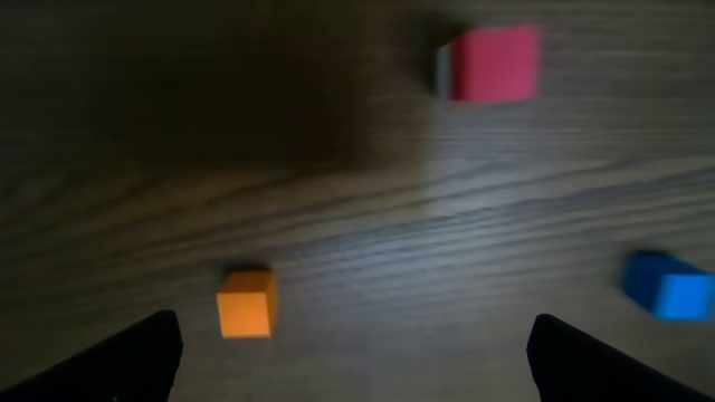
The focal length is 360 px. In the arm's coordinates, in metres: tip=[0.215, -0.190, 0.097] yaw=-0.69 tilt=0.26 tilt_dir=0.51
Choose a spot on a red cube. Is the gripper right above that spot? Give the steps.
Red cube: at (491, 64)
Going straight down, the gripper lands at: (344, 223)
Gap right in the image ≈ 0.055 m
Gap up in the image ≈ 0.076 m
Image right, in the arm's axes = (cos(yaw), sin(yaw)) = (cos(-0.69), sin(-0.69)) = (0.771, -0.637)
Image up, in the arm's axes = (-sin(yaw), cos(yaw)) = (0.637, 0.771)
Move = gap right · image right + gap up · image up = 0.055 · (0.771, -0.637) + 0.076 · (0.637, 0.771) = (0.091, 0.024) m
New position = tip + move = (0.215, -0.190) + (0.091, 0.024) = (0.306, -0.166) m
Distance to move = √(0.091² + 0.024²) = 0.094 m
Lined up (within 0.02 m)? 0.094 ≥ 0.02, so no
